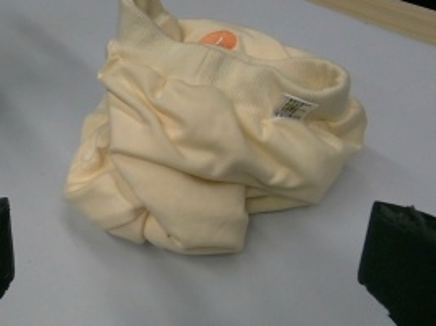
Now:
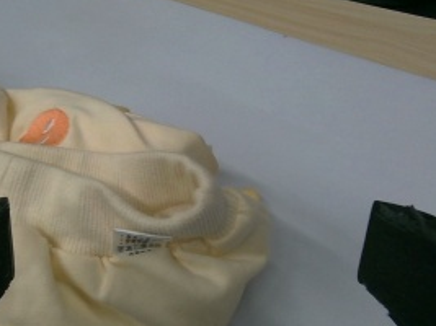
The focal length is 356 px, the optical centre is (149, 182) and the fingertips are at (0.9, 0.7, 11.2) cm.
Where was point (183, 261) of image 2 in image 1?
[314, 131]
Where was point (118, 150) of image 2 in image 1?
[270, 58]
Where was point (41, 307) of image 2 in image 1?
[232, 133]
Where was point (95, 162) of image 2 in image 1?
[259, 62]
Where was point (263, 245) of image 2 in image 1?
[361, 137]
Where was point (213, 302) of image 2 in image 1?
[330, 159]
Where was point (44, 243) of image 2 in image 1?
[229, 102]
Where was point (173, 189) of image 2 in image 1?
[316, 80]
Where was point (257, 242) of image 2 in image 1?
[357, 133]
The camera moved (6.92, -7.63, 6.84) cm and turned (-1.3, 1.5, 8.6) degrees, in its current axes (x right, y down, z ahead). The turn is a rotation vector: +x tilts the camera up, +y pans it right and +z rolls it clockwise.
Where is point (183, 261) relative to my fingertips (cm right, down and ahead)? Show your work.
In image 1: (314, 131)
Lens distortion: small
With the camera's turn undone = (314, 131) rotated by (1.3, -1.5, -8.6) degrees = (294, 100)
Disparity in y = 100 − 261 = -161 px
Pixels from centre = 100 − 182 = -82 px
Depth = (focal length × move down − pixels from centre × move ahead) / disparity = (356 × (-7.63) − (-82) × 6.84) / (-161) = (-2716.28 − (-560.88)) / (-161) = -2155.4 / (-161) = 13.4 cm
Right of the camera = (x − centre x) × depth / focal length = (183 − 149) × 13.4 / 356 = 1.3 cm
Down from the camera = (y − centre y) × depth / focal length = (261 − 182) × 13.4 / 356 = 3.0 cm
Offset = (right, down, depth) − fingertips = (1.3, 3.0, 13.4) − (0.9, 0.7, 11.2) = (0.4, 2.3, 2.2) cm
Between the fingers? no
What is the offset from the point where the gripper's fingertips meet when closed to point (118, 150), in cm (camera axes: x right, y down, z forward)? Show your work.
In image 1: (270, 58)
Lens distortion: small
With the camera's turn undone = (270, 58) rotated by (1.3, -1.5, -8.6) degrees = (240, 34)
Disparity in x = 240 − 118 = 122 px
Pixels from centre = 240 − 149 = 91 px
Depth = (focal length × move right − pixels from centre × move ahead) / disparity = (356 × 6.92 − 91 × 6.84) / 122 = (2463.52 − 622.44) / 122 = 1841.08 / 122 = 15.1 cm
Right of the camera = (x − centre x) × depth / focal length = (118 − 149) × 15.1 / 356 = -1.3 cm
Down from the camera = (y − centre y) × depth / focal length = (150 − 182) × 15.1 / 356 = -1.4 cm
Offset = (right, down, depth) − fingertips = (-1.3, -1.4, 15.1) − (0.9, 0.7, 11.2) = (-2.2, -2.1, 3.9) cm
Between the fingers? no
